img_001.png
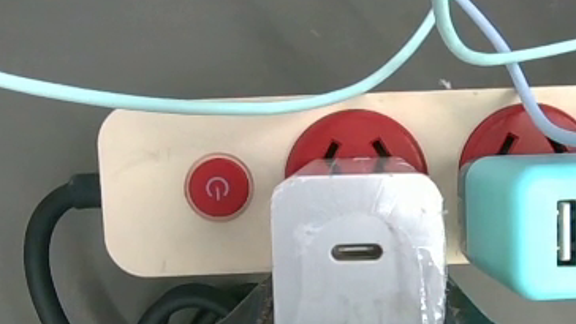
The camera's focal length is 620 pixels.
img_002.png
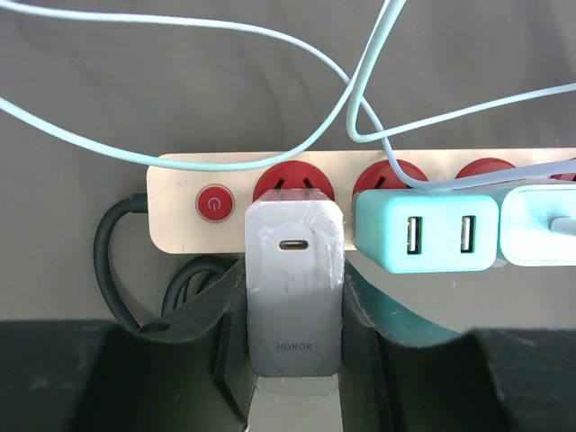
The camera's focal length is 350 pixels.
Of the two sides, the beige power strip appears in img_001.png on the left.
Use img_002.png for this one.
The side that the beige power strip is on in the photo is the left.
